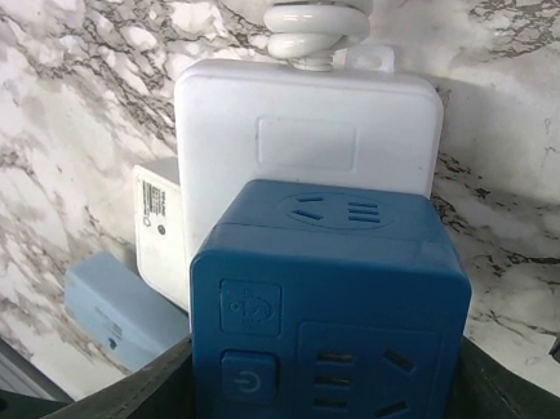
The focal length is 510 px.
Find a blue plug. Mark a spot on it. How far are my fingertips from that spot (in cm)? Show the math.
Where the fingertips would meet: pixel (330, 342), depth ≈ 14.9 cm
Blue plug: pixel (329, 292), depth ≈ 10.6 cm
Ahead = object depth − fingertip depth = 10.6 − 14.9 = -4.3 cm
Right of the fingertips ≈ 0.2 cm
Down from the fingertips ≈ -1.6 cm
Distance = √(ahead² + right² + down²) = √((-4.3)² + 0.2² + (-1.6)²) = 4.6 cm
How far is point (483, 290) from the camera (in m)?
0.191
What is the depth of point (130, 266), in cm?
32.7
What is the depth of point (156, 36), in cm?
23.9
